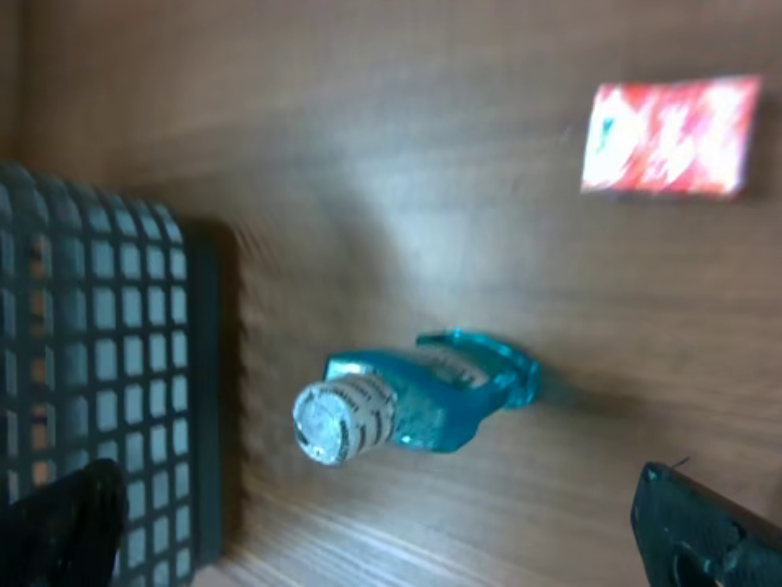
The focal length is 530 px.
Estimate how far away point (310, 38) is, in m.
0.419
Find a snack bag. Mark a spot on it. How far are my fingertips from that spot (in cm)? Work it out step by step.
Where the fingertips would meet: pixel (378, 486), depth ≈ 9.5 cm
Snack bag: pixel (668, 136), depth ≈ 26.2 cm
Ahead = object depth − fingertip depth = 26.2 − 9.5 = 16.7 cm
Right of the fingertips ≈ 14.5 cm
Down from the fingertips ≈ -11.3 cm
Distance = √(ahead² + right² + down²) = √(16.7² + 14.5² + (-11.3)²) = 24.8 cm
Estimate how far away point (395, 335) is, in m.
0.382
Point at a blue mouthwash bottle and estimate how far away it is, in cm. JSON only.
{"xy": [411, 397], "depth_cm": 22.2}
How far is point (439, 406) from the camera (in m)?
0.224
